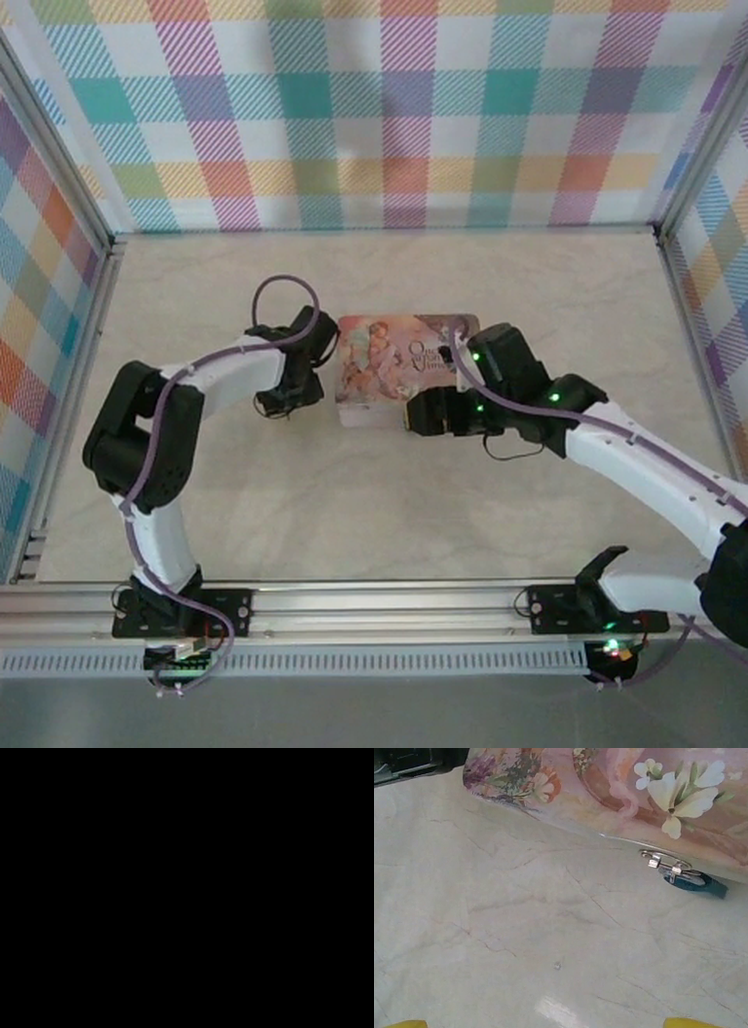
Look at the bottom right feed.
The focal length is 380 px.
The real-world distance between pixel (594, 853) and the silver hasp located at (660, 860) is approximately 10.0 centimetres.
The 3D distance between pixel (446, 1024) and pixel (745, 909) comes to 24.7 centimetres.
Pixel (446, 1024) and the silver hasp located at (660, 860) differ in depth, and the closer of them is the silver hasp located at (660, 860).
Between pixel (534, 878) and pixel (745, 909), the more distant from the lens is pixel (534, 878).
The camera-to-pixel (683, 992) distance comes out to 22.7 centimetres.
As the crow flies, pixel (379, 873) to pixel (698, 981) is 31.8 centimetres.
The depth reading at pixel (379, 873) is 38.3 centimetres.
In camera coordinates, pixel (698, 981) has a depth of 22.4 centimetres.
